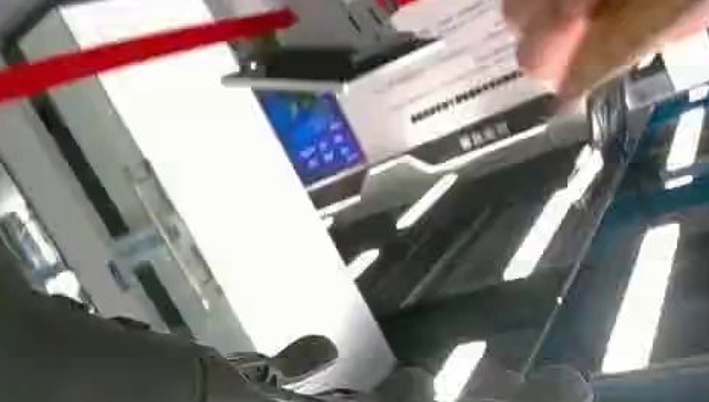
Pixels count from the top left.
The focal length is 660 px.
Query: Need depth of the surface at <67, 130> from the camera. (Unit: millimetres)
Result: 3548 millimetres
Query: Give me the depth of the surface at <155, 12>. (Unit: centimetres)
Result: 368.6 centimetres
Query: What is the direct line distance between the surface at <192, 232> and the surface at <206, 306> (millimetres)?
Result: 428 millimetres
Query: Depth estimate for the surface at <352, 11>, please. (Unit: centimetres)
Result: 146.8 centimetres
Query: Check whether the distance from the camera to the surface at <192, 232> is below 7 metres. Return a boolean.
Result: true
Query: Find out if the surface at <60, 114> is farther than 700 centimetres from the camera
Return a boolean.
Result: false
